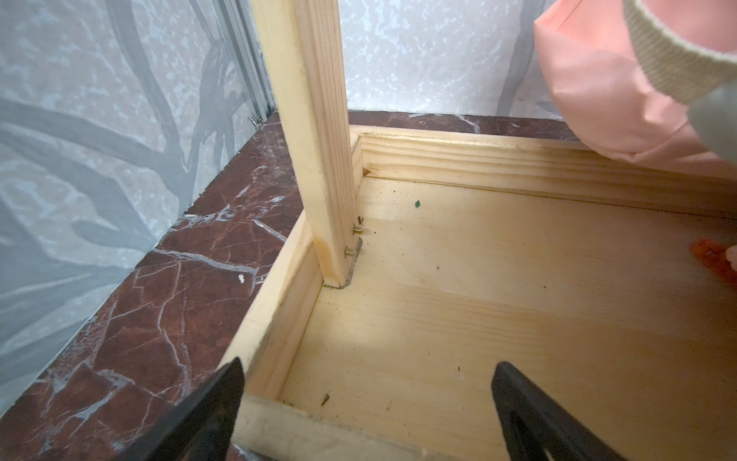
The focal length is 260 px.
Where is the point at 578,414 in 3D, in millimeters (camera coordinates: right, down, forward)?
(113, 92, 138)

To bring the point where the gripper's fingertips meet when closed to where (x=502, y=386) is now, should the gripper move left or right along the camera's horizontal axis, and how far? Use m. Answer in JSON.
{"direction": "right", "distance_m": 0.046}

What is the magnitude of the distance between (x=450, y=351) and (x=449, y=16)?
37.0 centimetres

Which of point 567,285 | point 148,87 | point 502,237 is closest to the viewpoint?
point 567,285

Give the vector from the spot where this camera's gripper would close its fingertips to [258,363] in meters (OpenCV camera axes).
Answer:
(-0.052, 0.009, 0.028)

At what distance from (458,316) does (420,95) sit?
0.335 metres

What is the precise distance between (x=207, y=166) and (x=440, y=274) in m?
0.344

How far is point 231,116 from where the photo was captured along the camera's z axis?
0.398m

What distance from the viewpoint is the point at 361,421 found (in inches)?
5.57

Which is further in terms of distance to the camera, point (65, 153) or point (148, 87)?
point (148, 87)

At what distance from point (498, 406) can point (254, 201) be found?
0.254 metres

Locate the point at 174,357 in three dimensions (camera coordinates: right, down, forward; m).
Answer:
(-0.127, 0.080, 0.171)

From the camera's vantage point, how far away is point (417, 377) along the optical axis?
0.504 ft

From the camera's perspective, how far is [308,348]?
0.167m

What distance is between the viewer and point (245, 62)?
1.252 feet

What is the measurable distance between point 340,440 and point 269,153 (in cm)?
30.3

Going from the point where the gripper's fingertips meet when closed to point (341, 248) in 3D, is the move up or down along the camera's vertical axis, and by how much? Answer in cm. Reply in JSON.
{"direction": "up", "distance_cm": 3.9}

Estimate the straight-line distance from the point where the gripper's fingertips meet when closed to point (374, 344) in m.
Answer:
0.074

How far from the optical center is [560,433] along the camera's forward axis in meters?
0.063

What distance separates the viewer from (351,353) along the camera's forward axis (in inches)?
6.45

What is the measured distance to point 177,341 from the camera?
0.583ft

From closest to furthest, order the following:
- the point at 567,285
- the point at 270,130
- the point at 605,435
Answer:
the point at 605,435
the point at 567,285
the point at 270,130

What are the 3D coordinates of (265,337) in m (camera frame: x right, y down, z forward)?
(-0.049, 0.049, 0.126)

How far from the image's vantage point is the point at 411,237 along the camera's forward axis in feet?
0.721

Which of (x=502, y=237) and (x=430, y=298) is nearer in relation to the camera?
(x=430, y=298)

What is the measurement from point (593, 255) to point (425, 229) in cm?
12.7
